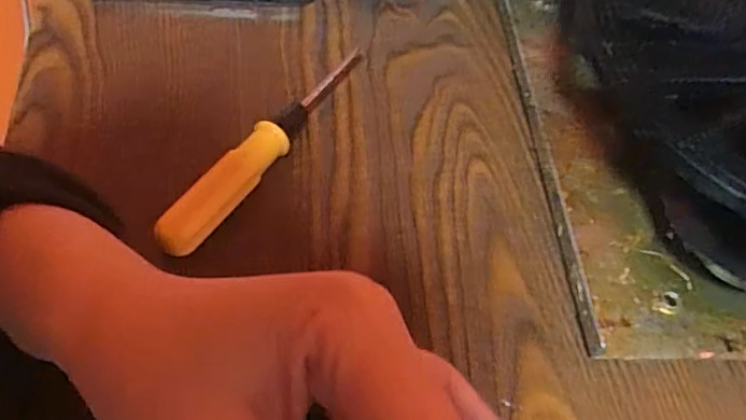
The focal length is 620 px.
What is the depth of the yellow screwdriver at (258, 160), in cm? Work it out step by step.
Edge pixels: (359, 52), (162, 250)
Physical size parallel to the image plane ≈ 14.0 cm
Apparent size = √((359 - 162)² + (250 - 52)²) = 279 px
Depth = focal length · physical size / apparent size = 620 · 14.0 / 279 = 31.1 cm
